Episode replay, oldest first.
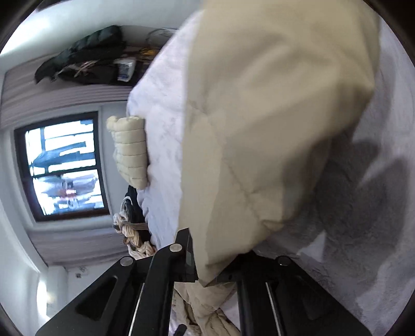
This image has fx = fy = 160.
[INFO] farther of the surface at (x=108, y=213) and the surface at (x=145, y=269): the surface at (x=108, y=213)
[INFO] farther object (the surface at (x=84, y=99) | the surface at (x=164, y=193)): the surface at (x=84, y=99)
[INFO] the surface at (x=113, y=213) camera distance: 179cm
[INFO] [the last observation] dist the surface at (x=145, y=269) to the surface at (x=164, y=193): 33cm
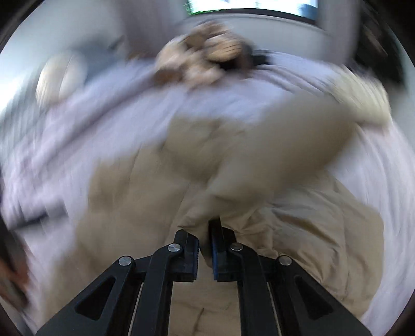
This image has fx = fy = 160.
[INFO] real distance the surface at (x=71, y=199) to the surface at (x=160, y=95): 48cm
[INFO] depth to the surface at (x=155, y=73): 56cm
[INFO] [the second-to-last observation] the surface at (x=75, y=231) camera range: 146cm
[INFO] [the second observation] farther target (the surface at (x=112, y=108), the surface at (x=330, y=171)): the surface at (x=112, y=108)
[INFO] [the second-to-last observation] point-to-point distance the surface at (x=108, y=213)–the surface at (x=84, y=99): 144cm
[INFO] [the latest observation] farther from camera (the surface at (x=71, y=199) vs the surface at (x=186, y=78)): the surface at (x=186, y=78)
